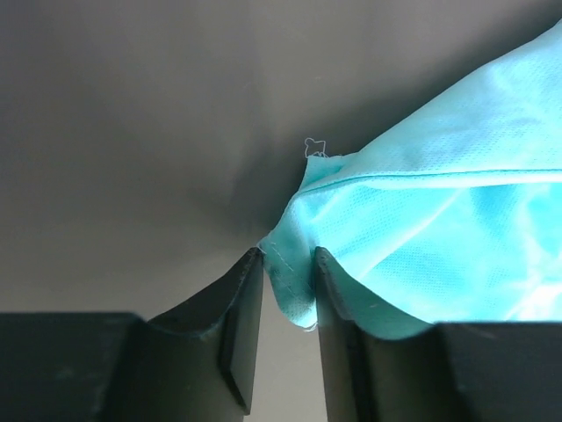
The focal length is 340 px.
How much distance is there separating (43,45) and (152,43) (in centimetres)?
3.1

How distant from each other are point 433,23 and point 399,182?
0.239 ft

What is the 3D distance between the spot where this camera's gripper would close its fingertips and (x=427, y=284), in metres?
0.086

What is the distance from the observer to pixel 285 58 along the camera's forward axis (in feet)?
0.427

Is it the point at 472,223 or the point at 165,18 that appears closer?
the point at 165,18

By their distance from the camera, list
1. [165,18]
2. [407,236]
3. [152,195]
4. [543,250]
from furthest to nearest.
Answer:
[543,250] → [407,236] → [152,195] → [165,18]

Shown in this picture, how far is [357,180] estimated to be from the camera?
0.137 metres

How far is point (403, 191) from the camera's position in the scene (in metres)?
0.153

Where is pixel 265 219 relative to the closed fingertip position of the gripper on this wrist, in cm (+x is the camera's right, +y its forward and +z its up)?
(-1.0, 0.7, 1.6)

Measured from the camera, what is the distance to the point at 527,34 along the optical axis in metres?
0.168

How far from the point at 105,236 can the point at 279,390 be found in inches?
5.63

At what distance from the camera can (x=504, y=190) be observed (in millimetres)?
176

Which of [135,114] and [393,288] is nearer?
[135,114]

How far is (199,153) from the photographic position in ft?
0.436

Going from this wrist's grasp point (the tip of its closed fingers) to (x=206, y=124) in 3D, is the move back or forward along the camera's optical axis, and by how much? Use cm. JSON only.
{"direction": "back", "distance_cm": 2.0}

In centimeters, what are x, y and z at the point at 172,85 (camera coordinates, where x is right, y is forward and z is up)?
(-4.0, 12.0, 4.4)

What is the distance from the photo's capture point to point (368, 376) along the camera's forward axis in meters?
0.055

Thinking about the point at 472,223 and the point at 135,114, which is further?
the point at 472,223

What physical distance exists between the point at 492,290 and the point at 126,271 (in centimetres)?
19.0

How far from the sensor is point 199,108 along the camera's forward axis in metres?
0.126

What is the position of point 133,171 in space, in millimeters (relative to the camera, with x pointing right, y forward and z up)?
(-57, 127, 15)

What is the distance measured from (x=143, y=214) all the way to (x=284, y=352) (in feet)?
0.379

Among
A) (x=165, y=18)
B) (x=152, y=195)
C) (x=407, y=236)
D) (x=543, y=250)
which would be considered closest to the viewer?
(x=165, y=18)

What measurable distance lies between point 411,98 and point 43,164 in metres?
0.151

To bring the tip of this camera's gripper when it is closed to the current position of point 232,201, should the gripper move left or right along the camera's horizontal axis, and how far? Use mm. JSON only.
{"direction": "left", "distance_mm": 24}

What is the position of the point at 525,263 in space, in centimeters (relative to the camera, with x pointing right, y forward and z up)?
(13.5, 19.1, -2.9)

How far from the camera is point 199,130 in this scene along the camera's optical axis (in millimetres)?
129
